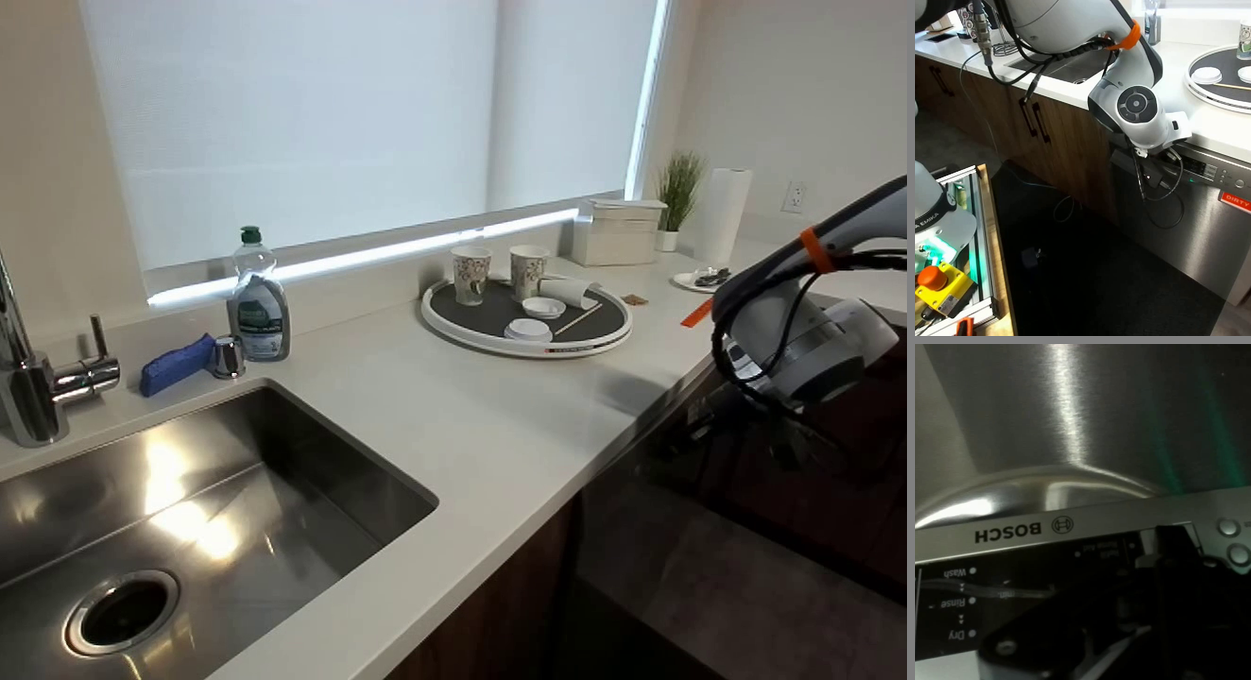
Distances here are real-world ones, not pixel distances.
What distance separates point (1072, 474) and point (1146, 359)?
0.519ft

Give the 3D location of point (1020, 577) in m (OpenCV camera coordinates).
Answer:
(-0.030, 0.032, 0.170)

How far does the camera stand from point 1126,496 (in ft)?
0.71

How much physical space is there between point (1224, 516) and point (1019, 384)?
0.21 metres

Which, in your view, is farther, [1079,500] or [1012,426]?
[1012,426]

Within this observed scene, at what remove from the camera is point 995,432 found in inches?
10.23

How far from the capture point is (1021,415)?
27.1 cm

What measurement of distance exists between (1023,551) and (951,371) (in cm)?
21.8

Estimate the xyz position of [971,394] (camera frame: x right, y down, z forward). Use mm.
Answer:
(-92, -97, 290)

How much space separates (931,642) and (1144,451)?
0.17 m

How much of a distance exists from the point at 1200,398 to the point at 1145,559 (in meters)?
0.17

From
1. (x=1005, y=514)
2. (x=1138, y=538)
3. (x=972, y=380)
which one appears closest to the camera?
(x=1138, y=538)

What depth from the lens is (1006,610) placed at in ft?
0.53

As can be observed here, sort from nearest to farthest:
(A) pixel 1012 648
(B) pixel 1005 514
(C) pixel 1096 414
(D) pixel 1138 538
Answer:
1. (A) pixel 1012 648
2. (D) pixel 1138 538
3. (B) pixel 1005 514
4. (C) pixel 1096 414

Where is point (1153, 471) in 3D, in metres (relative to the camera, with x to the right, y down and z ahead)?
(0.048, -0.027, 0.229)

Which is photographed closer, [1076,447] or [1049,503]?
[1049,503]

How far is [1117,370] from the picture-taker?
305mm

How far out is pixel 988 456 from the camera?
24.5cm

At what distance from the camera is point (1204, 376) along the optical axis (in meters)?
0.29

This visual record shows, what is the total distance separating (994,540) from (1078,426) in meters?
0.12

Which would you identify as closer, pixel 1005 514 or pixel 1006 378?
pixel 1005 514

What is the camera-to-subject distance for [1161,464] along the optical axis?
0.762 feet

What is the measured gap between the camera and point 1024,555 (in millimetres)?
175
